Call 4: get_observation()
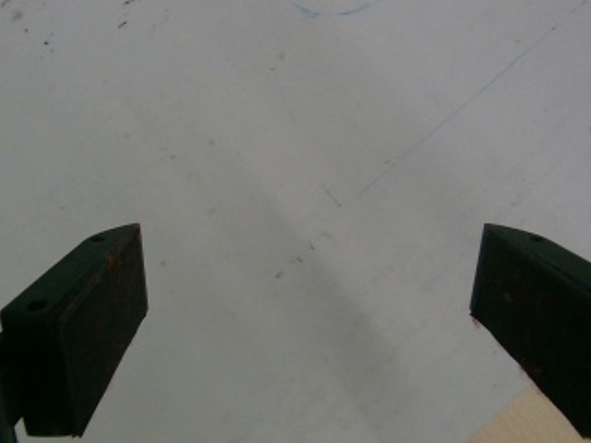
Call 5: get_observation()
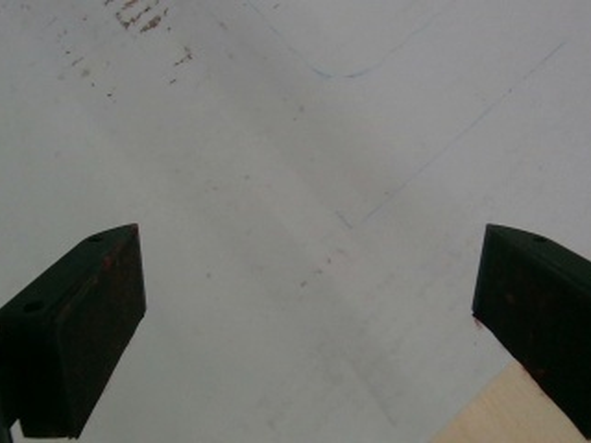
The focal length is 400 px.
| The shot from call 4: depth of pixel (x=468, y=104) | 0.231 m |
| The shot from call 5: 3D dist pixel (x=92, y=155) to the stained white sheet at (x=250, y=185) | 0.111 m |
